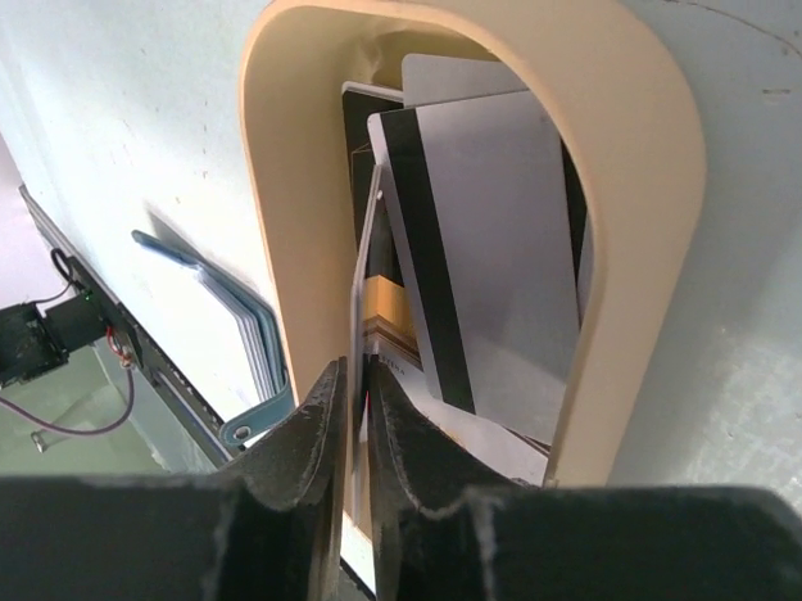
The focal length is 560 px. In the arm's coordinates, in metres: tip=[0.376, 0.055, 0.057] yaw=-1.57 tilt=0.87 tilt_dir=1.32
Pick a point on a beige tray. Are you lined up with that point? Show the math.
Beige tray: pixel (597, 69)
Going straight down, the gripper lands at: (415, 333)
Offset right in the image ~ 0.036 m
Offset up in the image ~ 0.083 m
Image right, in the arm's axes = (cos(yaw), sin(yaw)) = (cos(-1.57), sin(-1.57)) = (0.001, -1.000)
Image up, in the arm's axes = (-sin(yaw), cos(yaw)) = (1.000, 0.001)
Move = offset right * image right + offset up * image up = 0.036 * (0.001, -1.000) + 0.083 * (1.000, 0.001) = (0.083, -0.036) m
New position = tip + move = (0.376, 0.055) + (0.083, -0.036) = (0.459, 0.019) m
Length of the move = sqrt(0.083**2 + (-0.036)**2) = 0.090 m
Lined up (within 0.02 m)? 0.090 >= 0.02, so no
